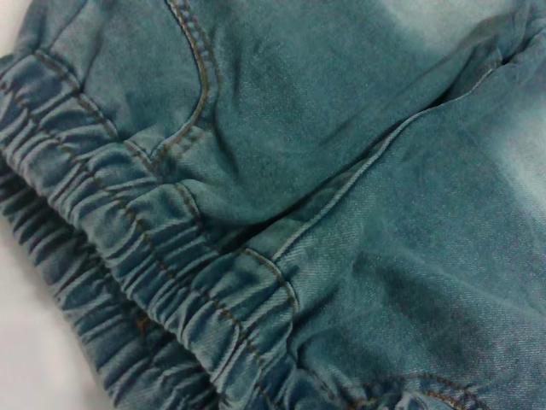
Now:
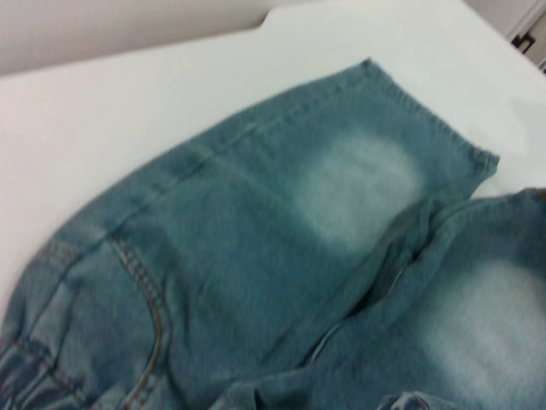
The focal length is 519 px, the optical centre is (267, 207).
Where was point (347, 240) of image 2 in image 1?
[426, 35]
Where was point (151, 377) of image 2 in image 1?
[195, 127]
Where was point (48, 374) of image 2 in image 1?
[73, 95]
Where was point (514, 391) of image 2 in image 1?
out of view
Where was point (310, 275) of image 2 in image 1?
[380, 63]
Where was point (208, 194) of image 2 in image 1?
out of view
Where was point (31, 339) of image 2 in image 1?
[53, 52]
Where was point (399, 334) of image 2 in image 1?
[472, 145]
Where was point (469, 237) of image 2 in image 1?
out of view
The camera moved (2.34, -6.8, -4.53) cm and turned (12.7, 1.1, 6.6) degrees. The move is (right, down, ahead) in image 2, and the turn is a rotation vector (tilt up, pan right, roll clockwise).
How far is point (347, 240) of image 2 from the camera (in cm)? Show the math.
In image 1: (426, 35)
Lens distortion: small
With the camera's turn undone = (426, 35) rotated by (-12.7, -1.1, -6.6) degrees = (394, 141)
Parallax in y = 141 - 240 = -99 px
Pixels from centre = 141 - 207 = -66 px
Depth = (focal length × move down - pixels from centre × move ahead) / parallax = (519 × (-6.8) - (-66) × (-4.53)) / (-99) = (-3529.2 - 298.98) / (-99) = -3828.18 / (-99) = 38.7 cm
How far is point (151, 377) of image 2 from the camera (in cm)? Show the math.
In image 1: (195, 127)
Lens distortion: small
With the camera's turn undone = (195, 127) rotated by (-12.7, -1.1, -6.6) degrees = (183, 252)
Parallax in y = 252 - 377 = -125 px
Pixels from centre = 252 - 207 = 45 px
Depth = (focal length × move down - pixels from centre × move ahead) / parallax = (519 × (-6.8) - 45 × (-4.53)) / (-125) = (-3529.2 - (-203.85)) / (-125) = -3325.35 / (-125) = 26.6 cm
